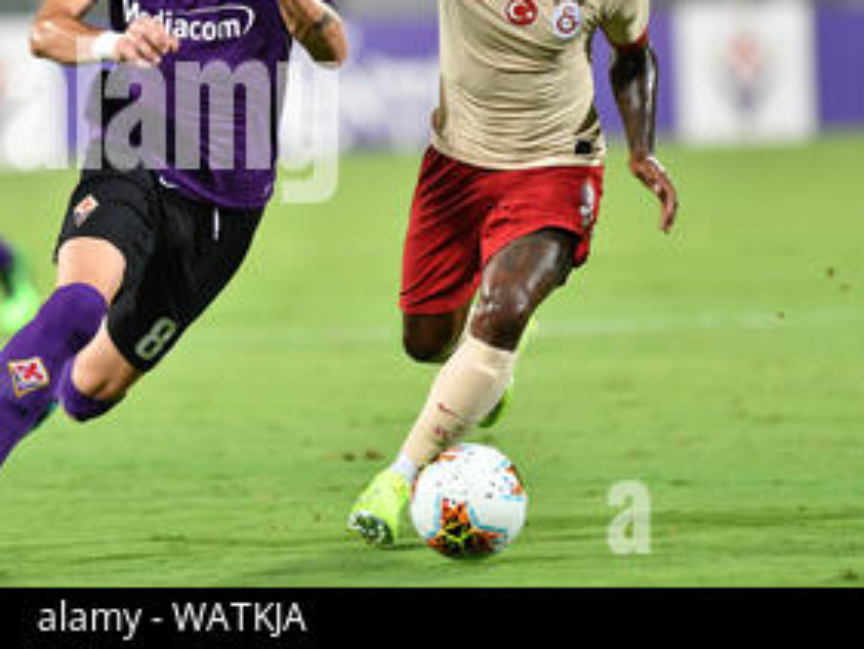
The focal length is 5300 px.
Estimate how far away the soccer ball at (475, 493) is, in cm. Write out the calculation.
Edges: (409, 503), (528, 502)
Actual size: about 31.3 cm
Size in pixels = sqrt((528 - 409)^2 + (503 - 502)^2) = 119 px
Distance from the camera = focal length * actual size / size in pixels = 5300 * 31.3 / 119 = 1394.0 cm
